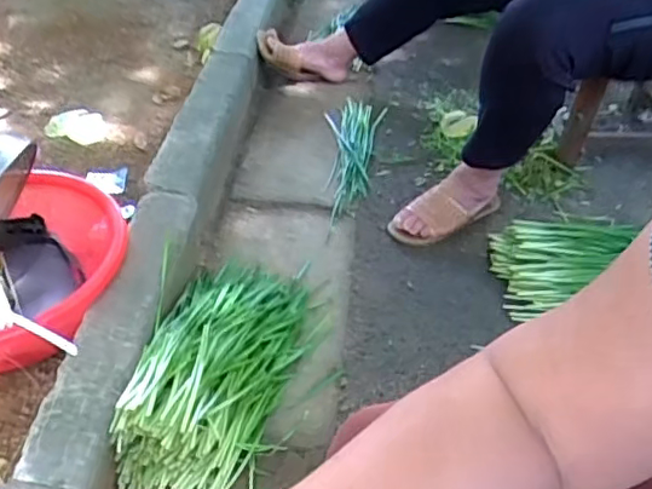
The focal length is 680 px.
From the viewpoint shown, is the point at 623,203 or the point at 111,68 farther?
the point at 111,68

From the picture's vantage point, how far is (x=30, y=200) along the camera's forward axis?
43.95 inches

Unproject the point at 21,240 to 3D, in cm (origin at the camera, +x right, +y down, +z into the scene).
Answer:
(-47.8, -0.7, 107.0)

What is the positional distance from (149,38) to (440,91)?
2.762 ft

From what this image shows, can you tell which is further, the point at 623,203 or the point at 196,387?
the point at 623,203

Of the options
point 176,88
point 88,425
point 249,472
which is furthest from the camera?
point 176,88

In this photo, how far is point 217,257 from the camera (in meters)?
1.178

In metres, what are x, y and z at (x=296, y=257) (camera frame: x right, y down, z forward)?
(-0.051, 0.022, 1.190)

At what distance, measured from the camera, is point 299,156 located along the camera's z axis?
1455mm

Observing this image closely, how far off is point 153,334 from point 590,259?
27.16 inches

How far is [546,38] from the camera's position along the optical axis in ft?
3.018

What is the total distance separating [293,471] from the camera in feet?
2.947

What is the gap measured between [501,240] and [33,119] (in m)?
0.993

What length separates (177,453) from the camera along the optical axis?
820 mm

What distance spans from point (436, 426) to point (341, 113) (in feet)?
4.266

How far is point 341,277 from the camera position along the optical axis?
1.161 metres

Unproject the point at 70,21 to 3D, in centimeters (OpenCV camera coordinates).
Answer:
(-72.1, -63.0, 192.8)

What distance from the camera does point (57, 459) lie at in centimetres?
74.9

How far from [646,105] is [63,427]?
4.450ft

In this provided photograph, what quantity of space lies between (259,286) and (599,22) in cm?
62.6

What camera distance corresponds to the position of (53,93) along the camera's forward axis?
1.574m

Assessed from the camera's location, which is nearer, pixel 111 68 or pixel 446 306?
pixel 446 306

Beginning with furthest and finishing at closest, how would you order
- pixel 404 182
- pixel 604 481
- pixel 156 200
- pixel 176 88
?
pixel 176 88 → pixel 404 182 → pixel 156 200 → pixel 604 481
